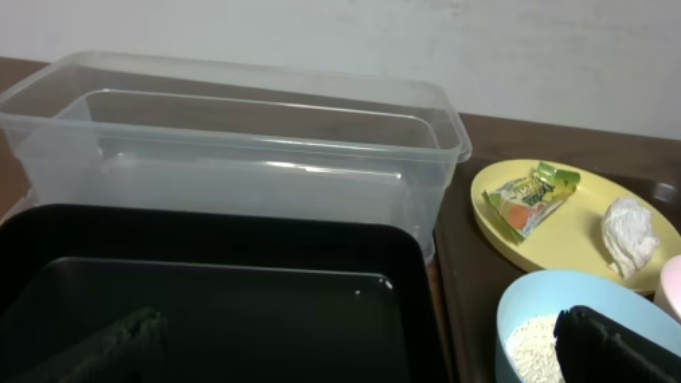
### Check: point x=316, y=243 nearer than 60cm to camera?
Yes

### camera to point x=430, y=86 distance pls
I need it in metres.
~0.383m

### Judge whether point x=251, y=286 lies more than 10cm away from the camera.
Yes

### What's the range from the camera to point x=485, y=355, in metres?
~0.278m

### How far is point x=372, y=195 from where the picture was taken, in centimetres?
~31.4cm

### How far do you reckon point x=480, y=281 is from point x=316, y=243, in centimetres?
~12.9cm

